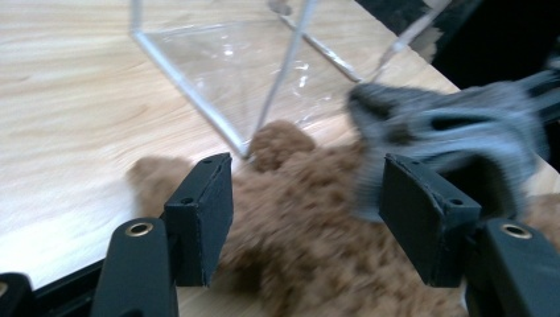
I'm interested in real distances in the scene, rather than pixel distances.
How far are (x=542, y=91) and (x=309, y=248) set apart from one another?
17.0cm

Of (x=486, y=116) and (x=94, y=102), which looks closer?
(x=486, y=116)

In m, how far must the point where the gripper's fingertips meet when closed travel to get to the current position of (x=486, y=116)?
0.089

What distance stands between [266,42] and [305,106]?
0.415 feet

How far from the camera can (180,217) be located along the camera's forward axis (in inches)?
2.72

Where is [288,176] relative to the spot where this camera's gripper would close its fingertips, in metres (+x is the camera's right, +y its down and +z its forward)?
(-0.004, 0.005, 0.089)

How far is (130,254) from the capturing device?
5.8cm

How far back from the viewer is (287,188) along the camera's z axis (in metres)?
0.195

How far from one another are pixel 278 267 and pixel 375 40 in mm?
524

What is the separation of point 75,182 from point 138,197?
0.143 ft

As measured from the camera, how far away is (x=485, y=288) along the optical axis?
0.063 metres

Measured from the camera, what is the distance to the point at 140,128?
25.3 centimetres

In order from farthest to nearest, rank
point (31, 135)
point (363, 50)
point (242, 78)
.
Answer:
point (363, 50), point (242, 78), point (31, 135)

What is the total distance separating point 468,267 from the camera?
6.8cm

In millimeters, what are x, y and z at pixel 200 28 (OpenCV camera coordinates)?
(-105, -172, 375)

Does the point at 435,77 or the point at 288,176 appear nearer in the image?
the point at 288,176

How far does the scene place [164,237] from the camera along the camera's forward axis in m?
0.062

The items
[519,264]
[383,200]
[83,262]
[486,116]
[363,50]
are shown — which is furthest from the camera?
[363,50]

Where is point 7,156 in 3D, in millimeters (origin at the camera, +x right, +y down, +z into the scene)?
(-193, -2, 201)

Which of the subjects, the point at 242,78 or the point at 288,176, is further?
the point at 242,78

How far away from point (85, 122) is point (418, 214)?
260 mm

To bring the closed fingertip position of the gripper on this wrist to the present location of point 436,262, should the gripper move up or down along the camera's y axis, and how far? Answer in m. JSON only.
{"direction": "down", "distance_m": 0.019}

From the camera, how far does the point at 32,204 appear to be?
0.621ft

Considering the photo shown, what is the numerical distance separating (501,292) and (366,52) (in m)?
0.521

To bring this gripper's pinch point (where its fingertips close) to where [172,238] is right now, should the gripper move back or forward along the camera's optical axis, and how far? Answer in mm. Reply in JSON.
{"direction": "back", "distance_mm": 45}

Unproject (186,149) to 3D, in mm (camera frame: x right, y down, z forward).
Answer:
(-83, -8, 256)

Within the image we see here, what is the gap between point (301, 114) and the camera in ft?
1.128
